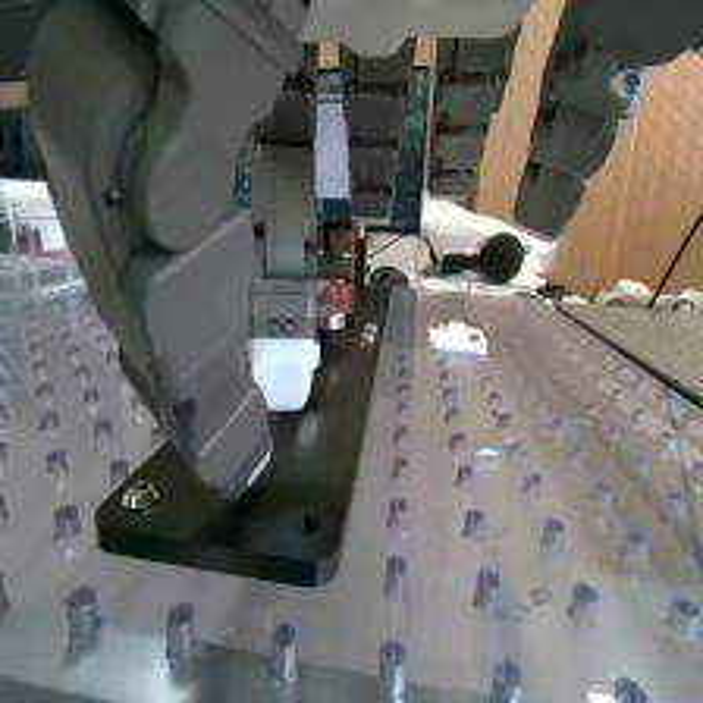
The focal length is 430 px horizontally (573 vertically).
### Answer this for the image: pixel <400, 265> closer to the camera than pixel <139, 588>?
no

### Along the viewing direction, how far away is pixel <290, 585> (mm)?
111mm

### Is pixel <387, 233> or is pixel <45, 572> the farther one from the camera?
pixel <387, 233>

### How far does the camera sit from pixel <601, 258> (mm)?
2565mm

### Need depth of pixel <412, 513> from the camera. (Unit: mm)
141mm

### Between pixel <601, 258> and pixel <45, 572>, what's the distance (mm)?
2939mm

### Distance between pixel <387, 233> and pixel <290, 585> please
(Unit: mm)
1079mm

